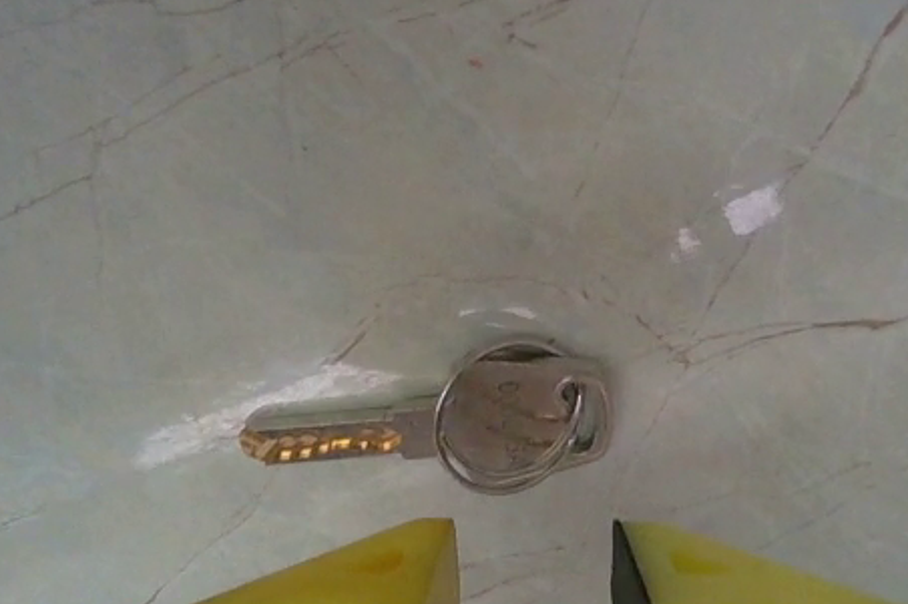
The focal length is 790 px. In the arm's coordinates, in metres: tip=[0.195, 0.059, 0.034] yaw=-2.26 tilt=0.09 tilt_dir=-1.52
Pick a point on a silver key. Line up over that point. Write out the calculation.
Silver key: pixel (475, 422)
Where the gripper would land: (525, 446)
Offset right in the image: about -0.007 m
Offset up in the image: about 0.004 m
Image right, in the arm's axes = (cos(yaw), sin(yaw)) = (cos(-2.26), sin(-2.26)) = (-0.636, -0.772)
Image up, in the arm's axes = (-sin(yaw), cos(yaw)) = (0.772, -0.636)
Move = offset right * image right + offset up * image up = -0.007 * (-0.636, -0.772) + 0.004 * (0.772, -0.636) = (0.008, 0.003) m
Goal = tip + move = (0.195, 0.059) + (0.008, 0.003) = (0.203, 0.062) m
Length of the move = sqrt(0.008^2 + 0.003^2) = 0.009 m
Lined up to begin with (within 0.02 m)? 0.009 < 0.02, so yes
